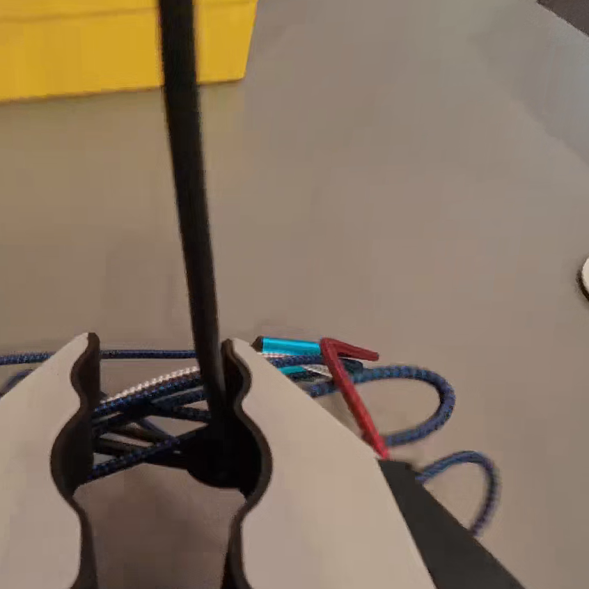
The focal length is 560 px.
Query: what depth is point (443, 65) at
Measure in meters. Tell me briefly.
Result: Estimated at 0.493 meters.
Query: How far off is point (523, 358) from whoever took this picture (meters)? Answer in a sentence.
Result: Its depth is about 0.272 meters.
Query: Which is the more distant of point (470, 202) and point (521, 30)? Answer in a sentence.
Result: The farther one is point (521, 30).
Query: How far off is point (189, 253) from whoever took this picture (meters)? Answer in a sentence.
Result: The depth is 0.097 meters.
